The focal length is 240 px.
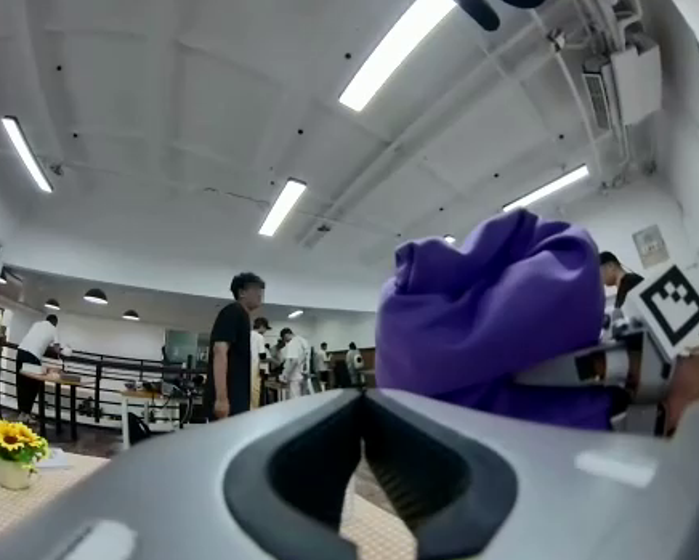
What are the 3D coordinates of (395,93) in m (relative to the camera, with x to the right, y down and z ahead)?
(0.463, -1.907, 2.063)

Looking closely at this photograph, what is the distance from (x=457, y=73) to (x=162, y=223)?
4.576 metres

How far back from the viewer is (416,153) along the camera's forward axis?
101.17 inches

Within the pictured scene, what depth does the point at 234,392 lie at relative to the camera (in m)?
1.438

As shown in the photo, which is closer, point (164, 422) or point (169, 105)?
point (169, 105)

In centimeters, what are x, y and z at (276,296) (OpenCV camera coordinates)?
(-129.4, 29.0, 419.6)

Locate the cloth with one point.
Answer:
(494, 316)

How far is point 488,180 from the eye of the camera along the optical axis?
3.103 m

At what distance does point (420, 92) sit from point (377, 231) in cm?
246.7

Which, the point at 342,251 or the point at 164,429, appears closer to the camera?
the point at 164,429

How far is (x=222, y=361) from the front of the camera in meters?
1.382

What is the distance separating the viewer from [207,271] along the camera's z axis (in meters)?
3.632

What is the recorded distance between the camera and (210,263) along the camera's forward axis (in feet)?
12.096

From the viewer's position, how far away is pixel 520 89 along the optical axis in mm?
1782

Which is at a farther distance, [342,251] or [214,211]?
[342,251]

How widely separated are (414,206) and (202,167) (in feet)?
10.652

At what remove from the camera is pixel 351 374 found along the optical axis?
18.915 feet

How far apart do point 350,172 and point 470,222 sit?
7.914 feet
